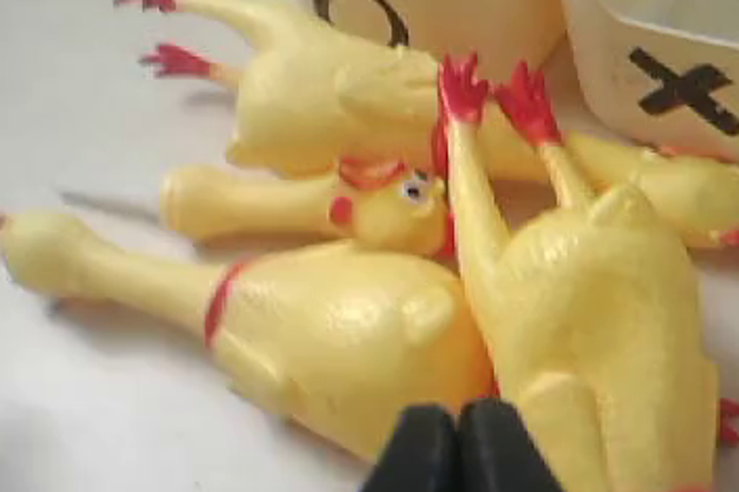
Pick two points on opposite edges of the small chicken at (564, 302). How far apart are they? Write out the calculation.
Physical span ≈ 7.9 cm
Opposite edges: (484, 331), (688, 260)
Span in the image = √((688 − 484)² + (331 − 260)²) = 216 px
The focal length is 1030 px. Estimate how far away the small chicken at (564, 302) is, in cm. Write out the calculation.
Distance from the camera = focal length × physical span ÷ span in the image = 1030 × 7.9 ÷ 216 = 37.7 cm
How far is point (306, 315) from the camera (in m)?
0.419
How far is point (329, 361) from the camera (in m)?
0.404
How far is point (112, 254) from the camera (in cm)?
49.8
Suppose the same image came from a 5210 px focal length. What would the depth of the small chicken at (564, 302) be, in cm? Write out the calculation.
Distance from the camera = focal length × physical span ÷ span in the image = 5210 × 7.9 ÷ 216 = 190.6 cm
